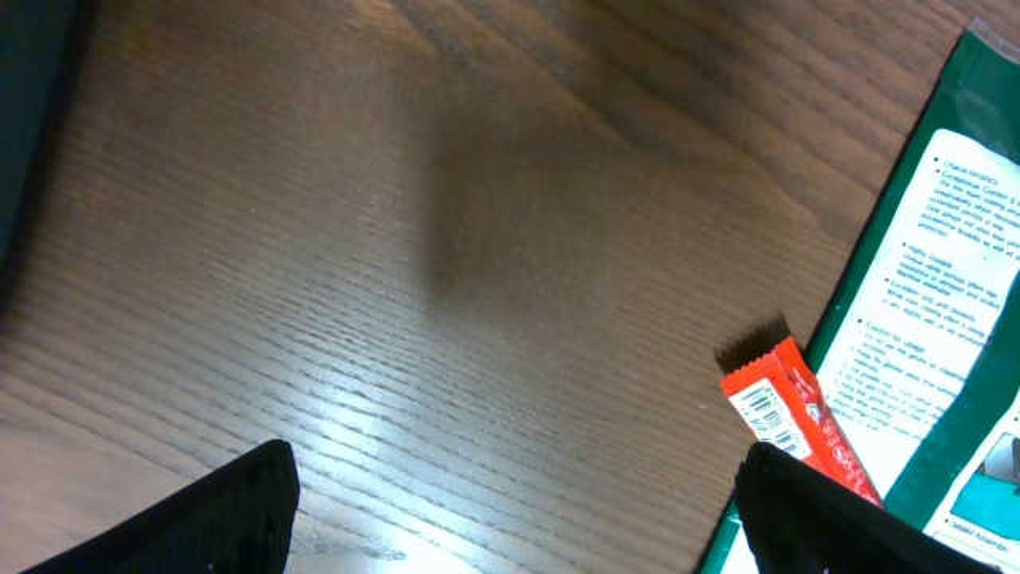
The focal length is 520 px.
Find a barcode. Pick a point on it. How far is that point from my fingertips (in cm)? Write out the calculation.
Where the fingertips would meet: pixel (508, 471), depth ≈ 9.5 cm
Barcode: pixel (759, 405), depth ≈ 19.2 cm
Forward = object depth − fingertip depth = 19.2 − 9.5 = 9.7 cm
Right of the fingertips ≈ 9.2 cm
Down from the fingertips ≈ 1.0 cm
Distance = √(forward² + right² + down²) = √(9.7² + 9.2² + 1.0²) = 13.4 cm
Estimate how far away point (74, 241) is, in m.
0.186
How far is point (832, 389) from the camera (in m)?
0.198
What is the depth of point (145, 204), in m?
0.186
